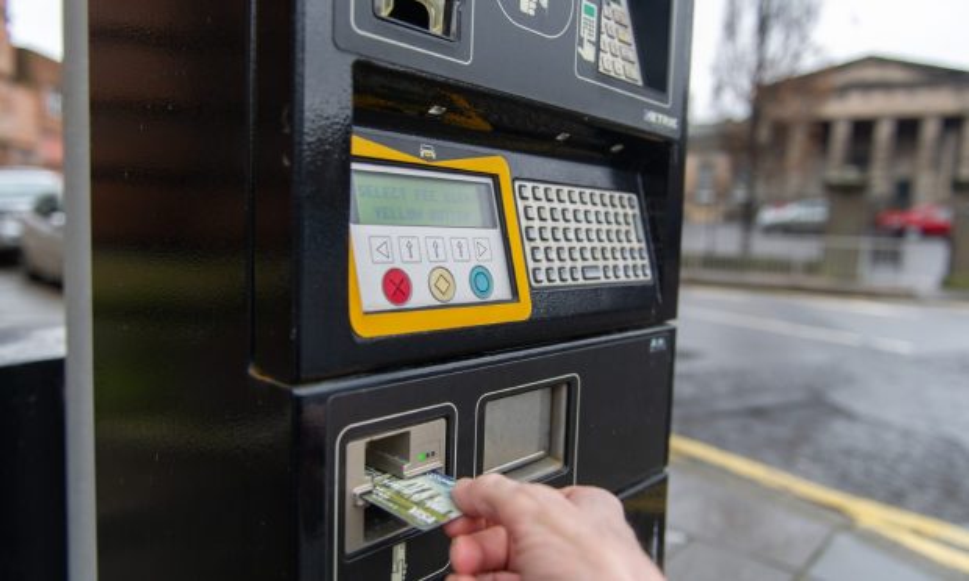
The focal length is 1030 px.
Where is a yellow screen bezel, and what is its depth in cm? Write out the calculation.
Pixel: (446, 313)
Edge pixels: (433, 330), (463, 160)
Apparent size = sqrt((463 - 433)**2 + (330 - 160)**2) = 173 px
True size ~ 12.9 cm
Depth = focal length * true size / apparent size = 1030 * 12.9 / 173 = 76.8 cm
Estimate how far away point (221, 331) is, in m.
0.717
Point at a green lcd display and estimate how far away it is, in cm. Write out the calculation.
Pixel: (421, 200)
Edge pixels: (353, 194), (494, 208)
Apparent size = sqrt((494 - 353)**2 + (208 - 194)**2) = 142 px
True size ~ 10.8 cm
Depth = focal length * true size / apparent size = 1030 * 10.8 / 142 = 78.3 cm
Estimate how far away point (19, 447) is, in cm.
97.1
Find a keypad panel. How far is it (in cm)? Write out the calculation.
Pixel: (582, 236)
Edge pixels: (518, 211), (649, 260)
Apparent size = sqrt((649 - 518)**2 + (260 - 211)**2) = 140 px
True size ~ 12.3 cm
Depth = focal length * true size / apparent size = 1030 * 12.3 / 140 = 90.5 cm
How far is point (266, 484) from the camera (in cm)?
69.6
